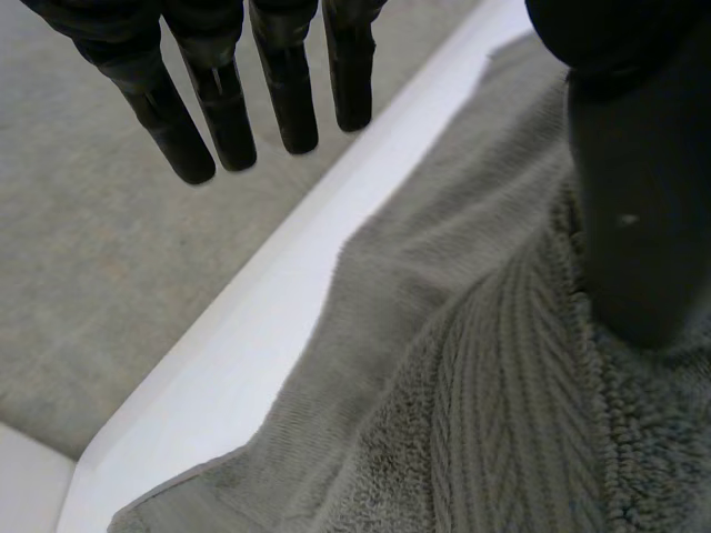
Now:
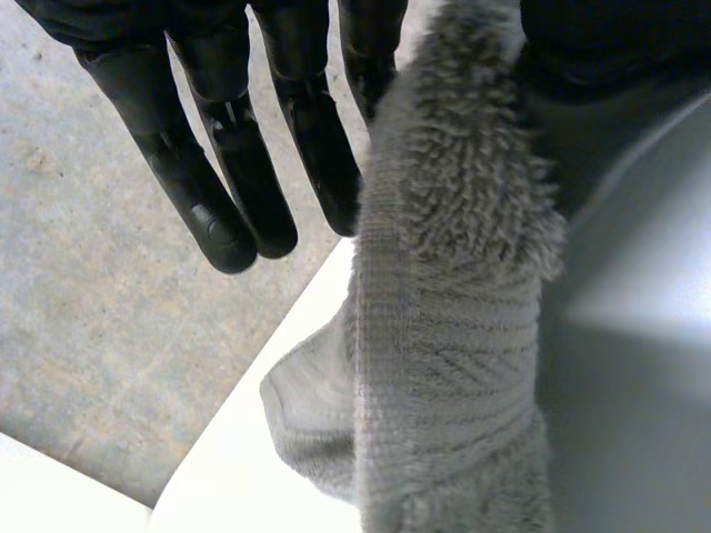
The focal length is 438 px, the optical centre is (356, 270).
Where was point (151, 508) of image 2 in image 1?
[75, 460]
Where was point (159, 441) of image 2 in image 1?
[87, 398]
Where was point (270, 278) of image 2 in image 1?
[211, 252]
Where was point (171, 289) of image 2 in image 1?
[112, 254]
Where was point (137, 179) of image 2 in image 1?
[84, 142]
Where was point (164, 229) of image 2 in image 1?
[110, 194]
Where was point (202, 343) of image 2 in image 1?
[139, 309]
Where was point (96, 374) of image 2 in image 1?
[26, 331]
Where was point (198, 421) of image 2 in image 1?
[128, 382]
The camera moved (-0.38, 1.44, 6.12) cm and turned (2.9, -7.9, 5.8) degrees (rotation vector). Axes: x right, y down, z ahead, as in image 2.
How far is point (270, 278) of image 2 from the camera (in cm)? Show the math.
Match in image 1: (211, 252)
Lens distortion: small
Corrected for the turn = (211, 252) rotated by (-2.9, 7.9, -5.8) degrees = (275, 286)
Shift in y = 286 - 278 = 8 px, too small to triangulate
Depth ≈ 68.8 cm
